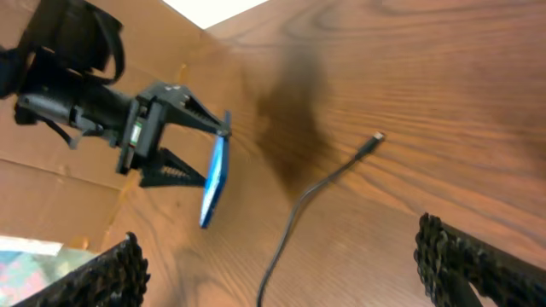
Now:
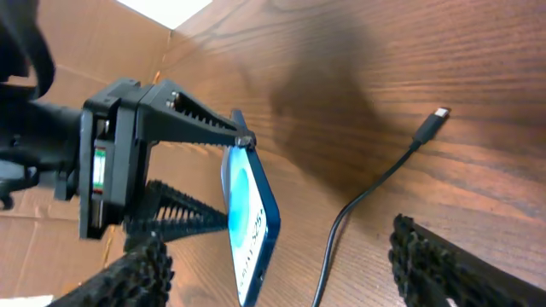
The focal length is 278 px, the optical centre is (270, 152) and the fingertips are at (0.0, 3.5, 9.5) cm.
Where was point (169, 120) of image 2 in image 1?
[180, 113]
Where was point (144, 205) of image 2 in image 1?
[155, 161]
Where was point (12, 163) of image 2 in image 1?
[90, 121]
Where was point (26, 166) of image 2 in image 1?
[97, 124]
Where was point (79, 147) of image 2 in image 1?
[127, 119]
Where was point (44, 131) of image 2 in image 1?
[110, 106]
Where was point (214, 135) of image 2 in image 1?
[205, 126]
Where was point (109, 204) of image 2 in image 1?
[137, 155]
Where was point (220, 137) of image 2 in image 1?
[208, 128]
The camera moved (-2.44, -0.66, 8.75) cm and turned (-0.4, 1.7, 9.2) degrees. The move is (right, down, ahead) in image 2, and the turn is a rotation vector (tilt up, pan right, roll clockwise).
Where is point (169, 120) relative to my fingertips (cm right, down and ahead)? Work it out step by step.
In image 1: (180, 113)
Lens distortion: small
With the camera's turn undone = (180, 113) rotated by (0.4, -1.7, -9.2) degrees = (165, 126)
Disparity in y = 126 - 120 = 6 px, too small to triangulate
Depth by eye ≈ 15.9 cm
Right of the camera = (x - centre x) * depth / focal length = (169 - 270) * 15.9 / 278 = -5.8 cm
Down from the camera = (y - centre y) * depth / focal length = (120 - 152) * 15.9 / 278 = -1.8 cm
Offset = (right, down, depth) - fingertips = (-5.8, -1.8, 15.9) - (0.0, 3.5, 9.5) = (-5.8, -5.3, 6.4) cm
Between the fingers? no
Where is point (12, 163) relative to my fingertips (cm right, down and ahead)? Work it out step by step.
In image 1: (90, 121)
Lens distortion: small
With the camera's turn undone = (90, 121) rotated by (0.4, -1.7, -9.2) degrees = (75, 149)
Disparity in x = 75 - 12 = 63 px
Pixels from centre = 75 - 270 = -195 px
Depth = (focal length * move right - pixels from centre * move ahead) / disparity = (278 * (-2.44) - (-195) * 8.75) / 63 = (-678.32 - (-1706.25)) / 63 = 1027.93 / 63 = 16.3 cm
Right of the camera ≈ -15.3 cm
Down from the camera ≈ 0.7 cm
Offset = (right, down, depth) - fingertips = (-15.3, 0.7, 16.3) - (0.0, 3.5, 9.5) = (-15.3, -2.8, 6.8) cm
Between the fingers? no
